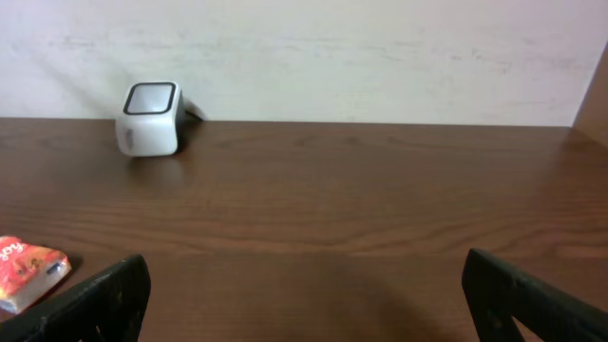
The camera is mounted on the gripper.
* **fingers to the orange-red packet forward along the tool axis (cm):** 12.7
* **left or right from the gripper to the orange-red packet:** left
